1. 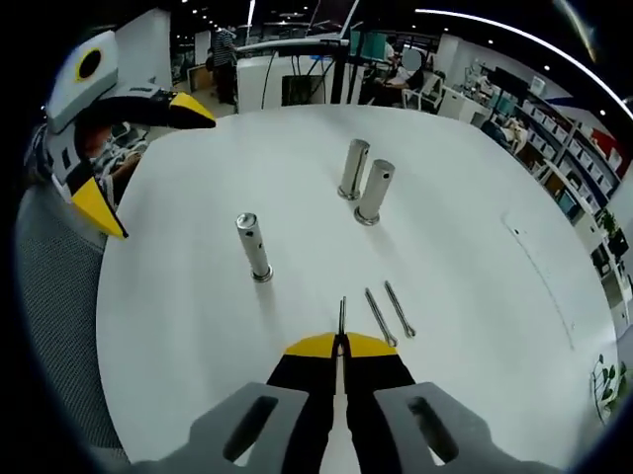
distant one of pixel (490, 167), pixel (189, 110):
pixel (490, 167)
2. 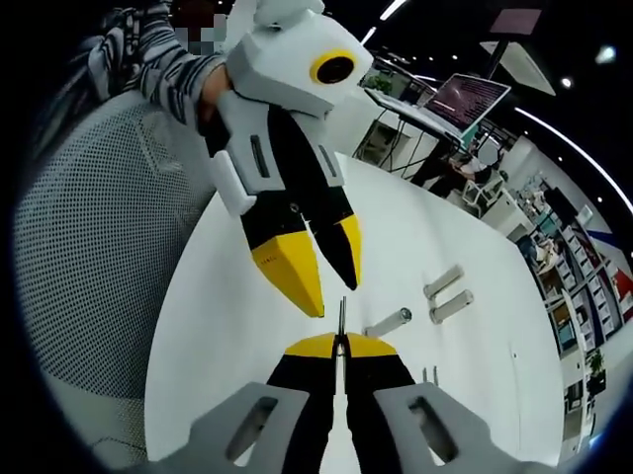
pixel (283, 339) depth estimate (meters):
0.174
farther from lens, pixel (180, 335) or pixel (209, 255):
pixel (209, 255)
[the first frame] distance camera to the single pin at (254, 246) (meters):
0.131
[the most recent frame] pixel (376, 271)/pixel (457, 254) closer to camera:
pixel (376, 271)
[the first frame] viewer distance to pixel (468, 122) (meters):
2.346
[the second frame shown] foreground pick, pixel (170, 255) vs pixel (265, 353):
pixel (265, 353)
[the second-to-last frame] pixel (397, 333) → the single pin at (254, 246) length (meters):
0.125
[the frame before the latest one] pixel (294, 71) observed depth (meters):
1.253
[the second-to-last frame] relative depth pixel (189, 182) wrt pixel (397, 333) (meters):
0.079
